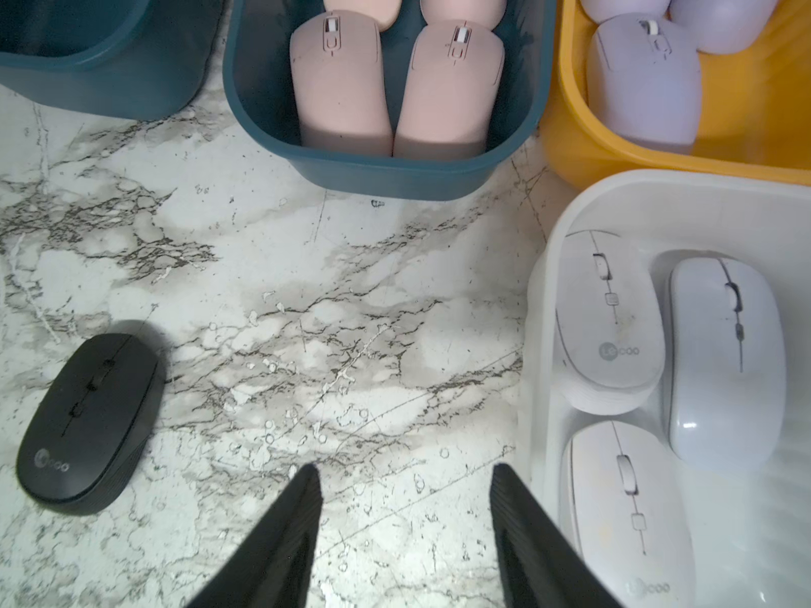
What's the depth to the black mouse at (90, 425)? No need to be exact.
190 mm.

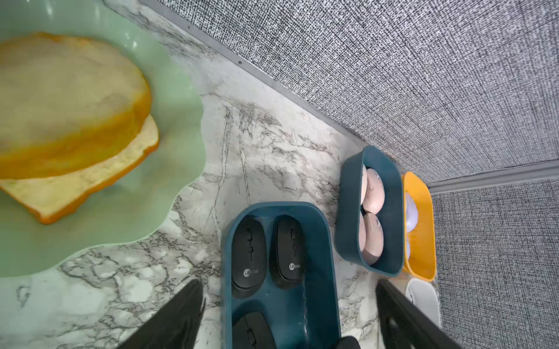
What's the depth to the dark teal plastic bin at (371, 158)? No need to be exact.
448 mm.

